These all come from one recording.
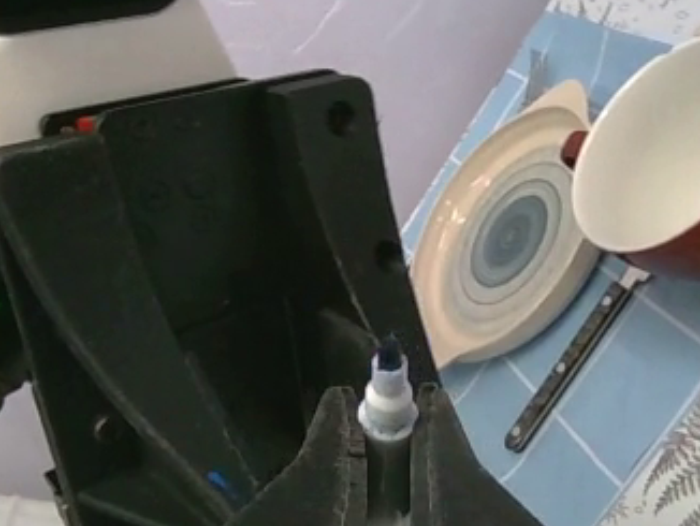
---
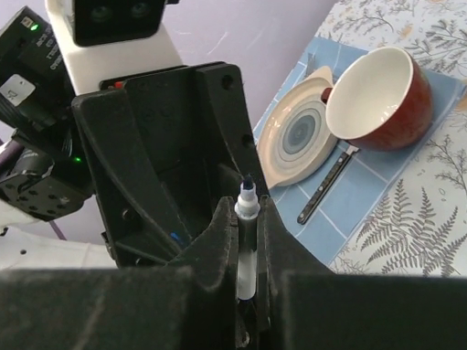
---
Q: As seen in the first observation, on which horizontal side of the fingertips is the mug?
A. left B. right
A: B
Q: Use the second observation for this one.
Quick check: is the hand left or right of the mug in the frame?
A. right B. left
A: B
